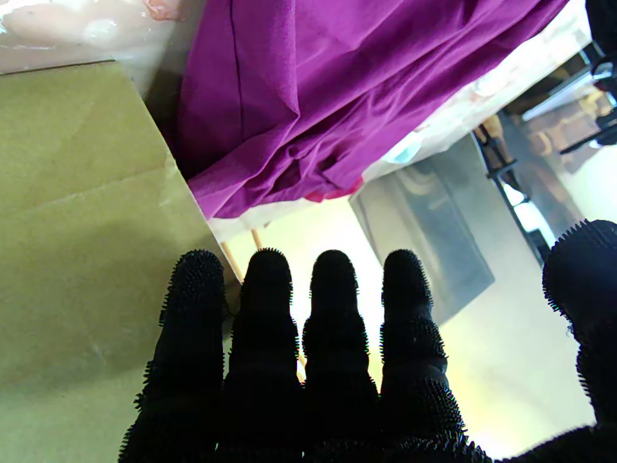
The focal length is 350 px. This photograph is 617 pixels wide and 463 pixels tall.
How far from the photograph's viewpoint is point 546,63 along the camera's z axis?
0.640 meters

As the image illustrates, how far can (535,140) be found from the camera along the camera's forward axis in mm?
1582

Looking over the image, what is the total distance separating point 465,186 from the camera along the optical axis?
997 mm

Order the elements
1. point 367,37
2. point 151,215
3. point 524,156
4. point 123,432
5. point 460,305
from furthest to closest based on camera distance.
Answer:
point 524,156 → point 460,305 → point 367,37 → point 151,215 → point 123,432

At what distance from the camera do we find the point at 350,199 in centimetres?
80.4

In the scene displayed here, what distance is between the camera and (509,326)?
36.26 inches

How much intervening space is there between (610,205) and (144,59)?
7.471 ft

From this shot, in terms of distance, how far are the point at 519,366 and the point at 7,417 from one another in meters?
1.061

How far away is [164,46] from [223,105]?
0.036 meters

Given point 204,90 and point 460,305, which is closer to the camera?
point 204,90

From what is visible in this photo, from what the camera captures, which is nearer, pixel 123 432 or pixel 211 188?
pixel 123 432

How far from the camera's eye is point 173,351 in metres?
0.088

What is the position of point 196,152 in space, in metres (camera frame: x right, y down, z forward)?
(-0.061, -0.044, 0.202)

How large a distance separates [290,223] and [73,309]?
0.600 m

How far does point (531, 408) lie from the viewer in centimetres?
85.4

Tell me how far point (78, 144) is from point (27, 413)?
97mm

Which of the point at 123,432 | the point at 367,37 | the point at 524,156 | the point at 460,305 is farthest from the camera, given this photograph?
the point at 524,156

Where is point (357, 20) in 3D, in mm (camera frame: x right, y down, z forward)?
(29, -124, 207)

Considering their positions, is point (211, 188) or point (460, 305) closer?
point (211, 188)

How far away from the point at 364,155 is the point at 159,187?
0.366 metres

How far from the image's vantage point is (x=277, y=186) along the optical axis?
40.2 cm

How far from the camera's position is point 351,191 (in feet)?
2.221

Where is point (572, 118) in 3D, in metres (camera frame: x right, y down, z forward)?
(1.490, -0.641, 1.856)
